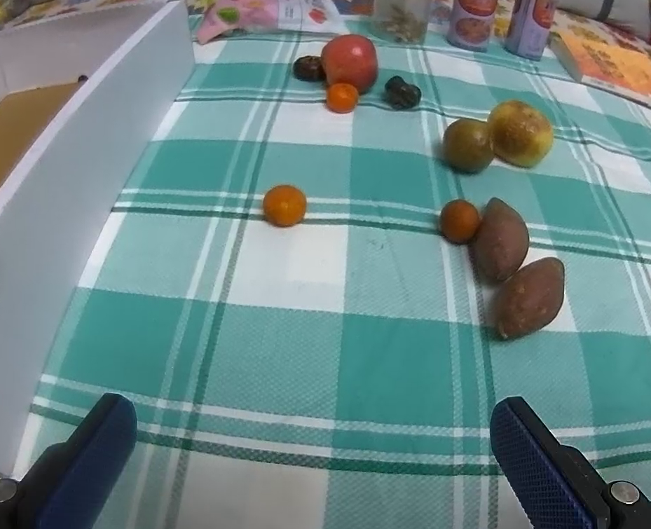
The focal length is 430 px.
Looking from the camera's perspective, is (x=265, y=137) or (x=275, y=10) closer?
(x=265, y=137)

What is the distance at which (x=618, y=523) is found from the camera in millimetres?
56

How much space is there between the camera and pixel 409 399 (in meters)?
0.24

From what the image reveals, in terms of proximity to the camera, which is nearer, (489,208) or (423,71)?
(489,208)

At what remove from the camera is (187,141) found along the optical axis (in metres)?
0.39

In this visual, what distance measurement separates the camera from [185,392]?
23.6cm

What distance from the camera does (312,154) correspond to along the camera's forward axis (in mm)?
375

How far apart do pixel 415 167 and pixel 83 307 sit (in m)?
0.29

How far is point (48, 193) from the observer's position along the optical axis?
23.2 centimetres

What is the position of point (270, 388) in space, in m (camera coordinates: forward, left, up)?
(0.240, 0.032, -0.071)

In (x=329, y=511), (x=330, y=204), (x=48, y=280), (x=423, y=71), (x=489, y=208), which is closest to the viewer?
(x=329, y=511)

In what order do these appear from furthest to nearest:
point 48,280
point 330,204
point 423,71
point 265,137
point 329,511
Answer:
point 423,71, point 265,137, point 330,204, point 48,280, point 329,511

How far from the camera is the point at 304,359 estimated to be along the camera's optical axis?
252 millimetres

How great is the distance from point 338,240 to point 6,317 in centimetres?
22.8

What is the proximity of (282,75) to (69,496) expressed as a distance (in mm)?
487

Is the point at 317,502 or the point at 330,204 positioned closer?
the point at 317,502

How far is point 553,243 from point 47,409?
0.39 meters

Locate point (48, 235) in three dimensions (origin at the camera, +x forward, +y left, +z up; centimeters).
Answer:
(23.7, 17.8, 2.0)

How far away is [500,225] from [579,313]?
9.2 cm

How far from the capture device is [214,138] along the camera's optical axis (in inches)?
15.32

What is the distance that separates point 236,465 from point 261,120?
12.60 inches

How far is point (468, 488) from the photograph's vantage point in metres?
0.20

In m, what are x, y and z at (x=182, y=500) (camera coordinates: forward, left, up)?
(0.196, 0.075, -0.125)
